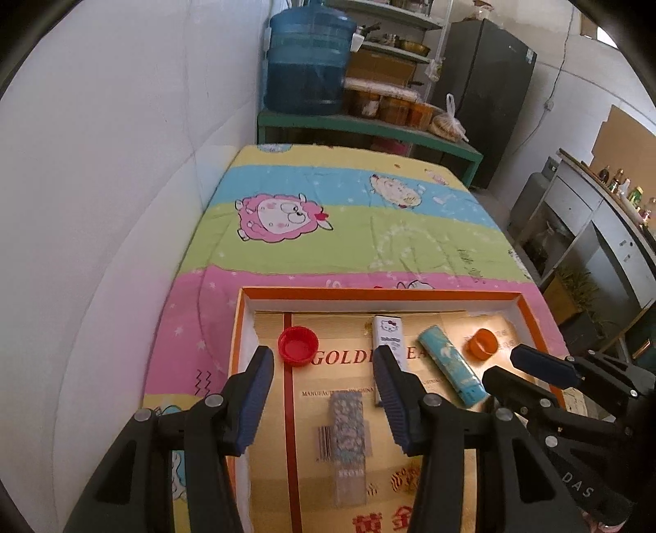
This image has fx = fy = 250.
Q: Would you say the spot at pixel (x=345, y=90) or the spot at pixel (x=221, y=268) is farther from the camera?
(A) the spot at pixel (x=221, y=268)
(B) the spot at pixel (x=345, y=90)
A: (B)
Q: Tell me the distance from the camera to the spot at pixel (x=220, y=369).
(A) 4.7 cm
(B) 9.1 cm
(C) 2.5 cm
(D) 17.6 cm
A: (D)
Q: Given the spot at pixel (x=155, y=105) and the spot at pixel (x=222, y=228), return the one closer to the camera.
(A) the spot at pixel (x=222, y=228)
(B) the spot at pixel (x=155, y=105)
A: (B)
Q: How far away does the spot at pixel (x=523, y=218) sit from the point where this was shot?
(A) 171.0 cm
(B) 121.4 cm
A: (B)
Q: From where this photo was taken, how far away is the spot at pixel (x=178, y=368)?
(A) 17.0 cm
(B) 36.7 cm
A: (A)
